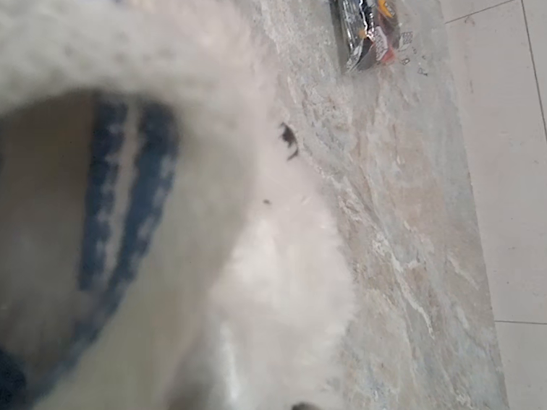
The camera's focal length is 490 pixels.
### Give an estimate of the distance between pixel (365, 252) and pixel (538, 385). Give it in inches. A rough figure will do. Spell it out.
thirteen inches

### Which is at a greater distance from the camera, pixel (410, 278) or pixel (516, 395)?
pixel (516, 395)

### How far does pixel (430, 257) lie from the point of view of this shot in inches? A rough figure will do. Spell it out.
nineteen inches

### Judging from the image, how far is pixel (528, 281) from pixel (430, 257) in inches? A rough figure will do. Spell it out.
seven inches

### Pixel (365, 252) vs pixel (528, 281): is the first one farther from the camera? Yes or no?
no

